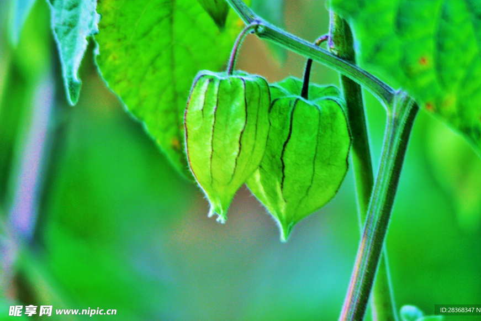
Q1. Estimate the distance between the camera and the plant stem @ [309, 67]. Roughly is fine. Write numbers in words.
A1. Twenty-one centimetres

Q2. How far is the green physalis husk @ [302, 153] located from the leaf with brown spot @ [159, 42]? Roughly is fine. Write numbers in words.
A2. Five centimetres

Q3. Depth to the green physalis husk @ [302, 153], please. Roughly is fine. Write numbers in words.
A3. Twenty centimetres

